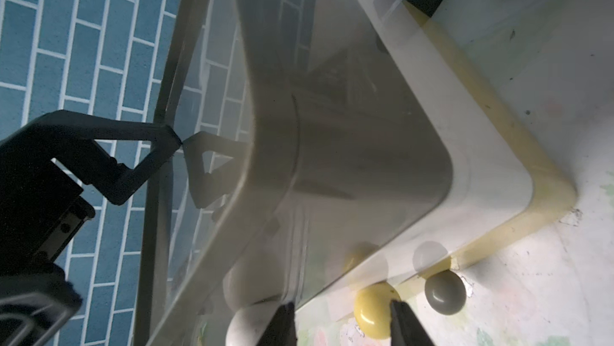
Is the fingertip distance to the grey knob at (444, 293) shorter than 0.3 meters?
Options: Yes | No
Yes

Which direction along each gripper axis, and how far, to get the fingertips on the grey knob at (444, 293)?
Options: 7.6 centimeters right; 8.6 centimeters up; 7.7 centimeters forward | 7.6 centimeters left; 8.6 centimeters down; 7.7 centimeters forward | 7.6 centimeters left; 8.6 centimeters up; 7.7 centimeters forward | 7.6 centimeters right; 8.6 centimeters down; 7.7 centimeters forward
7.6 centimeters right; 8.6 centimeters down; 7.7 centimeters forward

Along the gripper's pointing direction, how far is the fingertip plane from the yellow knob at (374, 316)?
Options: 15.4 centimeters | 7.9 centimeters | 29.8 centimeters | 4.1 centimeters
4.1 centimeters

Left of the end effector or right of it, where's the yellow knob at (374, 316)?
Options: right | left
right

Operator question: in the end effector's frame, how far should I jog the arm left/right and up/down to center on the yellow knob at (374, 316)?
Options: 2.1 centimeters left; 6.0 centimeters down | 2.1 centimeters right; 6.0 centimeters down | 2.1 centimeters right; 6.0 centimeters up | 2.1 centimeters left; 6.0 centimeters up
2.1 centimeters right; 6.0 centimeters down

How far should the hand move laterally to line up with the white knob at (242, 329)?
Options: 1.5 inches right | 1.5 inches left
1.5 inches left

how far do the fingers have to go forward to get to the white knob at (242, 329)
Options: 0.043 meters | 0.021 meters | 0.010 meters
0.010 meters

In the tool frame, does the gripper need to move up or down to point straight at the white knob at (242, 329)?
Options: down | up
down

